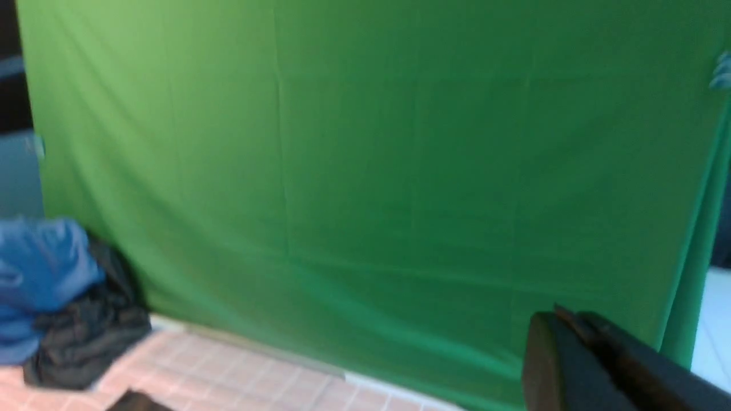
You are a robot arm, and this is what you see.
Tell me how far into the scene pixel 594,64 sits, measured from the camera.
It's about 22.2 inches away.
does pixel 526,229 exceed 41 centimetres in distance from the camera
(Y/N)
Y.
